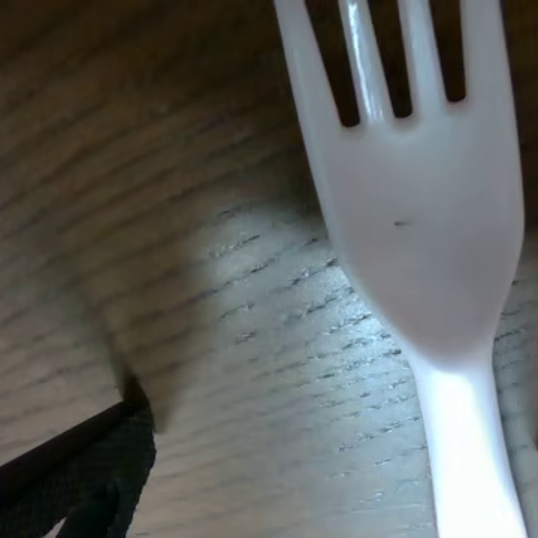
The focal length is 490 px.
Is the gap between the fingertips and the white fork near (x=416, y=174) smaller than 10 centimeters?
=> yes
